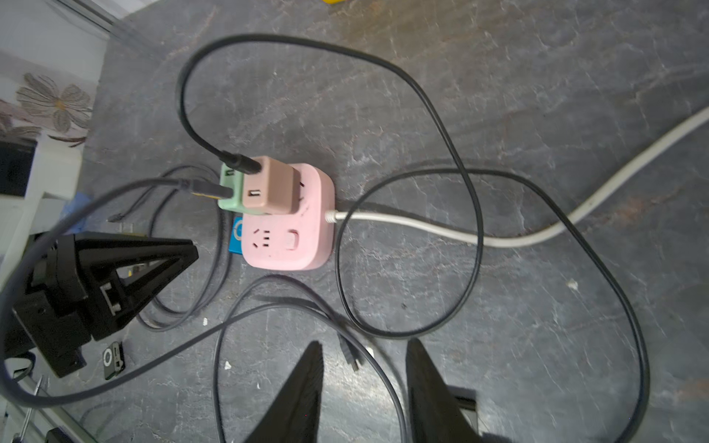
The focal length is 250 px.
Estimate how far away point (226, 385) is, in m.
0.285
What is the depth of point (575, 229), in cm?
17.0
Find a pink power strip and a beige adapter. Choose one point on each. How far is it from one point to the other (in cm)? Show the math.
Pink power strip: pixel (286, 242), depth ≈ 22.8 cm
Beige adapter: pixel (271, 188), depth ≈ 20.3 cm
Offset across the image ≈ 4.4 cm
Depth offset = 22.8 − 20.3 = 2.5 cm
Total distance = √(offset across the image² + depth offset²) = √(4.4² + 2.5²) = 5.1 cm
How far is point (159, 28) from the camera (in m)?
0.479
